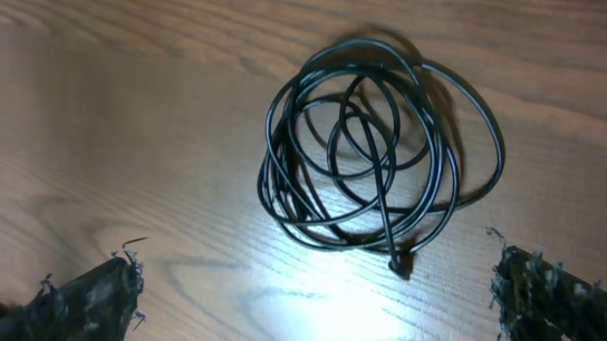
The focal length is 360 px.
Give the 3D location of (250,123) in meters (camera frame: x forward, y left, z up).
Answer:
(0.326, 0.048, 0.043)

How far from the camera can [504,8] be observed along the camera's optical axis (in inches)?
9.55

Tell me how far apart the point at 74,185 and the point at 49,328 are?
41.5 cm

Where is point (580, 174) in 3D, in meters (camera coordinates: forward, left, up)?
(0.245, -0.189, -0.003)

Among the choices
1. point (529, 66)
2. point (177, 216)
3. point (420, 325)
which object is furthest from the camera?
point (177, 216)

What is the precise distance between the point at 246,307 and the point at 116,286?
0.966ft

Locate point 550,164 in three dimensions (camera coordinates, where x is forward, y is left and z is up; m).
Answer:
(0.250, -0.172, 0.004)

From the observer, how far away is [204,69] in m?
0.33

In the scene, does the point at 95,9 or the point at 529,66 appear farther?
the point at 95,9

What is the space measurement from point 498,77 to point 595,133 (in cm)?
7.2

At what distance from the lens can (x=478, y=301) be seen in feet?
0.93

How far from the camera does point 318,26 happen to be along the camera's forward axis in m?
0.29

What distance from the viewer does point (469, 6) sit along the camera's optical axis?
250mm

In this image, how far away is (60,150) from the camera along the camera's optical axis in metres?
0.42

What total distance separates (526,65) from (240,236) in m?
0.28

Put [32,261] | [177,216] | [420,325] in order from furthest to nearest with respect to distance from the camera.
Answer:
[32,261] > [177,216] > [420,325]

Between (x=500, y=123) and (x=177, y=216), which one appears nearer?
(x=500, y=123)

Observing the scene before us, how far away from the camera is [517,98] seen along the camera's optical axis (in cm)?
25.0

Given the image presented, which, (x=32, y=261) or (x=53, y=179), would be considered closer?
(x=53, y=179)

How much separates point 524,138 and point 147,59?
13.28 inches

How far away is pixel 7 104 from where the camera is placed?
437 millimetres

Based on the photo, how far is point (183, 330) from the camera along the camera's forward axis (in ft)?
1.31

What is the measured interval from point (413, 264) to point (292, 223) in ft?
0.34
